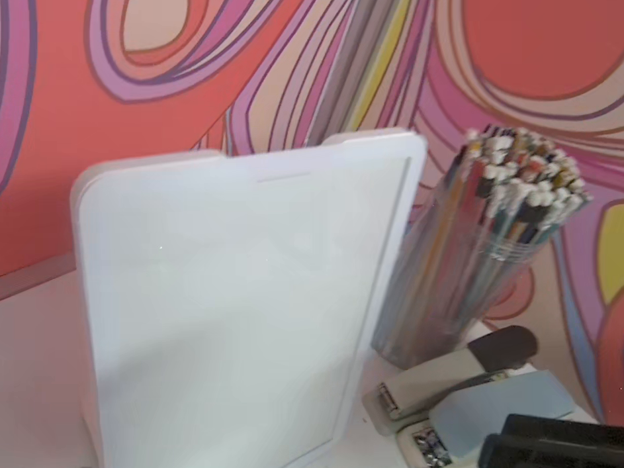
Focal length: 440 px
The camera sees pixel (x=252, y=262) at a depth of 7.5 in.
Comparing pixel (x=532, y=179) and pixel (x=219, y=286), the more distant object is pixel (x=532, y=179).
Looking through the camera, pixel (x=352, y=143) is about 7.8 in away.
distance from pixel (x=591, y=354) to pixel (x=532, y=179) is roughly 10.9 in
Between pixel (x=591, y=354) and pixel (x=281, y=463), the more distant from the lens is pixel (x=591, y=354).
The camera's distance to pixel (x=169, y=218) comes out to 6.0 in.
